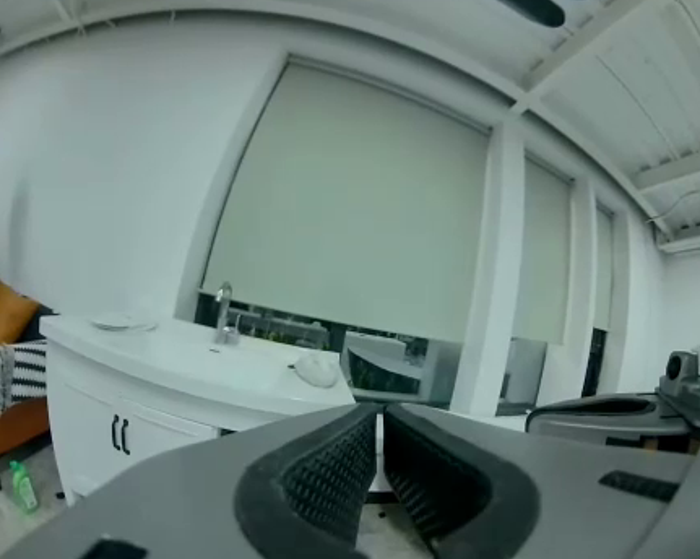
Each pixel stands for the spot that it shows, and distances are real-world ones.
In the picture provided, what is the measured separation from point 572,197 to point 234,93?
276.4 cm

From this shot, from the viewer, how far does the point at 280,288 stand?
1.24 m

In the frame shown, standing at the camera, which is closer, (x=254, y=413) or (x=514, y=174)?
(x=254, y=413)

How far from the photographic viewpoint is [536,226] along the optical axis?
62.36 inches

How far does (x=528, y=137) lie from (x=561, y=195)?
25.20 inches

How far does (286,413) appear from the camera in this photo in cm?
56.9

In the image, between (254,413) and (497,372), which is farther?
(497,372)

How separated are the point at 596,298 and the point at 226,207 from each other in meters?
3.16

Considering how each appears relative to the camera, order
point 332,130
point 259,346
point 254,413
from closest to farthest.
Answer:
point 254,413
point 259,346
point 332,130

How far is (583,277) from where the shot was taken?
4.958 ft

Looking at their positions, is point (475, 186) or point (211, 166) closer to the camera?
point (211, 166)

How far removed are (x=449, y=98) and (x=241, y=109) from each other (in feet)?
4.47

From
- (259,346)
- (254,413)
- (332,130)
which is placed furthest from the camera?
(332,130)

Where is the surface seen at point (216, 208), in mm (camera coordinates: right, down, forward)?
(-691, -364, 1182)

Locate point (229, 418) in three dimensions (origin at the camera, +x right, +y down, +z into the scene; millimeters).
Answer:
(-328, 367, 577)

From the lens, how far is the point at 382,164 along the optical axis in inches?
54.44

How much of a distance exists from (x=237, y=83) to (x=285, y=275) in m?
1.10

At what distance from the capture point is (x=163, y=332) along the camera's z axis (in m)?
0.91

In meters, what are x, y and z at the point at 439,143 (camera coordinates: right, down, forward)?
(0.585, -0.926, 1.468)

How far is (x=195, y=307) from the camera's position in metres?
1.19

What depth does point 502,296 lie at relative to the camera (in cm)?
129.5

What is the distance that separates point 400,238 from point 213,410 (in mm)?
1186

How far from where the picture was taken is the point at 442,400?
1.66 metres
